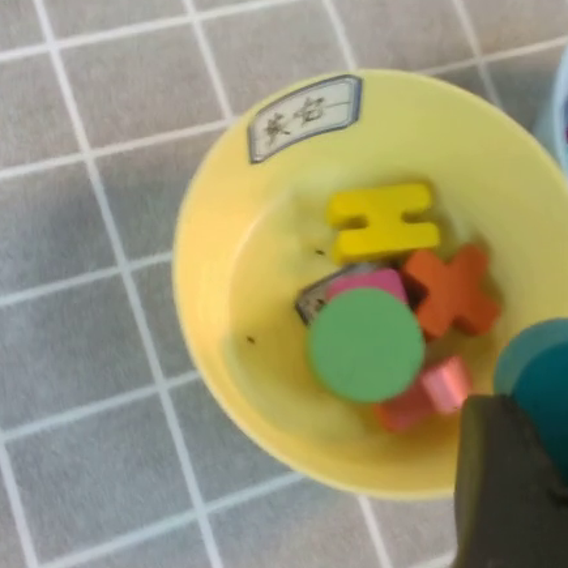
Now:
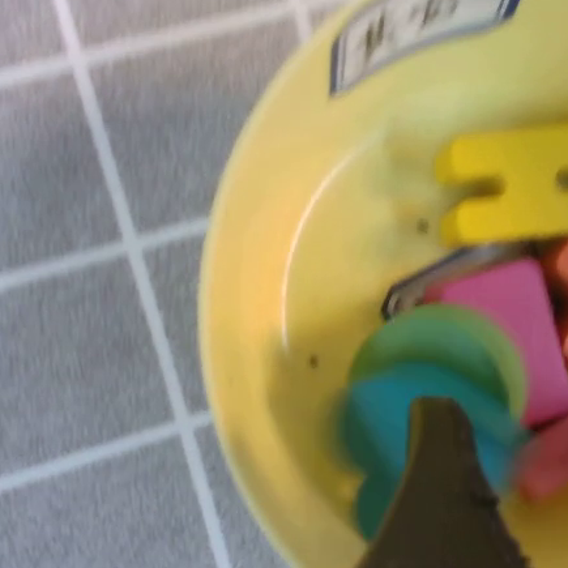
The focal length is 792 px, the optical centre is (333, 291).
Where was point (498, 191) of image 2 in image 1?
[364, 225]
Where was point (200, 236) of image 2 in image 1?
[169, 261]
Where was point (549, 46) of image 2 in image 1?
[384, 133]
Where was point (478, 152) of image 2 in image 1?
[349, 200]
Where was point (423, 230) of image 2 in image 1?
[320, 254]
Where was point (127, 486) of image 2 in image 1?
[121, 429]
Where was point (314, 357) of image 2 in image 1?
[251, 337]
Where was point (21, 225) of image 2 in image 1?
[50, 256]
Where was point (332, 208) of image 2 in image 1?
[258, 240]
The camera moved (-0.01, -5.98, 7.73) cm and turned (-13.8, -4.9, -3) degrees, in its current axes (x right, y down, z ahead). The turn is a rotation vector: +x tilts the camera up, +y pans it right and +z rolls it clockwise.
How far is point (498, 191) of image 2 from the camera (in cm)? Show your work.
Match in image 1: (364, 225)
Lens distortion: small
Corrected for the turn = (364, 225) rotated by (13.8, 4.9, 3) degrees = (445, 27)
Parallax in y = 27 - 191 = -164 px
Pixels from centre = 27 - 291 = -264 px
Depth = (focal length * move down - pixels from centre * move ahead) / parallax = (792 * (-5.98) - (-264) * 7.73) / (-164) = (-4736.16 - (-2040.72)) / (-164) = -2695.44 / (-164) = 16.4 cm
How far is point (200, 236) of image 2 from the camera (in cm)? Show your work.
Match in image 1: (169, 261)
Lens distortion: small
Corrected for the turn = (169, 261) rotated by (13.8, 4.9, 3) degrees = (241, 59)
Parallax in y = 59 - 236 = -177 px
Pixels from centre = 59 - 291 = -232 px
Depth = (focal length * move down - pixels from centre * move ahead) / parallax = (792 * (-5.98) - (-232) * 7.73) / (-177) = (-4736.16 - (-1793.36)) / (-177) = -2942.8 / (-177) = 16.6 cm
